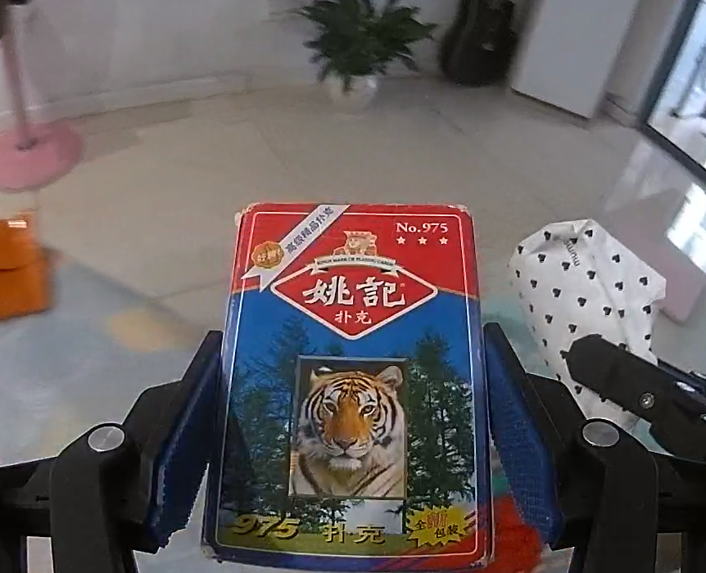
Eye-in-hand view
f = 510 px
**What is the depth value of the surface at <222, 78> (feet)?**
I'd estimate 5.7 feet.

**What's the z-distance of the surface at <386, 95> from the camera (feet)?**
6.6 feet, roughly.

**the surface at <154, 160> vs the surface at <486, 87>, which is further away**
That's the surface at <486, 87>.

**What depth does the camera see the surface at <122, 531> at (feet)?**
About 0.2 feet.

